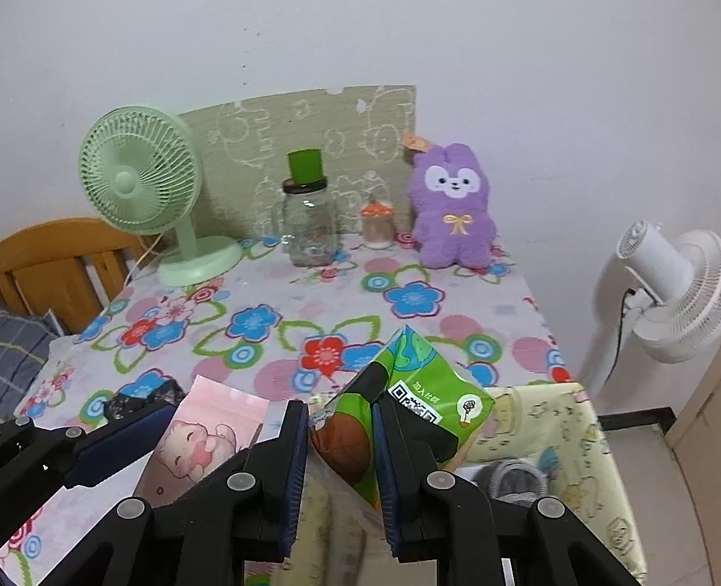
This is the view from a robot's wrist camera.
Which is nearest the camera out of point 375,56 and point 568,363? Tell me briefly.
=> point 375,56
What's the length of the vector from point 201,282 to point 392,286? Tell me briefly.
=> Approximately 324 mm.
If you stretched a string from point 551,232 straight to point 106,532, how long would it be? Answer in a sentence.
=> It's about 787 mm.
Which one is more in the foreground, point 201,282 or point 203,523? Answer in a sentence.
=> Point 203,523 is closest.
Please identify which of point 392,286 and point 106,532 is nearest the camera. Tell me briefly.
=> Point 106,532, by the look of it.
Please tell me the depth of point 551,232 as seen from the camera. Tell me briefly.
=> Looks like 670 mm.
Please compute the straight-line distance between point 375,56 and point 203,523. Tell me briefly.
=> Looks like 658 mm.
